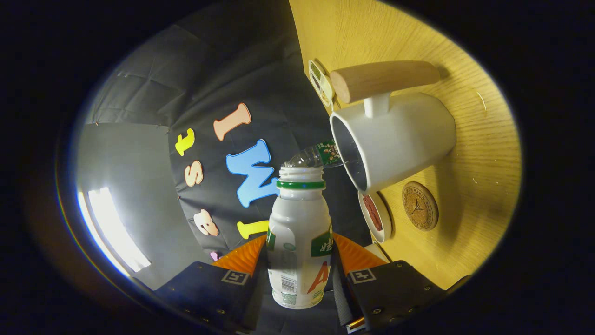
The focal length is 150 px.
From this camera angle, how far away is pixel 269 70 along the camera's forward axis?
0.78 metres

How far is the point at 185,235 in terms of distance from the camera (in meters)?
0.99

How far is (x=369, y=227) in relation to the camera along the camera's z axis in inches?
16.48

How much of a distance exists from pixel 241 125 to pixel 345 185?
73.5cm

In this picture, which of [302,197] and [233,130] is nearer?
[302,197]

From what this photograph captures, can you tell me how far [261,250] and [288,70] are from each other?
1.06 m

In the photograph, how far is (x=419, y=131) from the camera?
0.08 m

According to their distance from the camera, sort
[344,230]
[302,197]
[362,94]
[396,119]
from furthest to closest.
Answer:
[344,230] > [302,197] > [396,119] > [362,94]

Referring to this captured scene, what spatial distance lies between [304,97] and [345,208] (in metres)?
0.73

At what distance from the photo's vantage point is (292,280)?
0.09m

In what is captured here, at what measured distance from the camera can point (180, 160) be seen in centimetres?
97.4

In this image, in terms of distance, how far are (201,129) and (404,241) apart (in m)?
1.31

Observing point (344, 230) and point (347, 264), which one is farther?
point (344, 230)

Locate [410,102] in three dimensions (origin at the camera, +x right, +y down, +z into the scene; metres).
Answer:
(0.076, -0.057, 0.075)

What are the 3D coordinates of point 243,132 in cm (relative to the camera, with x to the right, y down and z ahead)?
(-35.9, -28.7, 85.2)

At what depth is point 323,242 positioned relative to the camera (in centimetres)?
10.0

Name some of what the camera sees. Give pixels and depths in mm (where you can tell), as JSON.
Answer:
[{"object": "white juice bottle", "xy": [300, 232], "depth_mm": 95}, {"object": "thick wooden handle", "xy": [384, 80], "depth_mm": 48}, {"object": "green label", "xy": [328, 152], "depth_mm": 346}, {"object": "wooden table", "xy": [474, 153]}, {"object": "round cork coaster", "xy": [419, 205], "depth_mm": 155}, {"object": "white cup", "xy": [399, 140], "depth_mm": 78}]

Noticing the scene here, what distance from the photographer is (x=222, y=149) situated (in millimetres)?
883
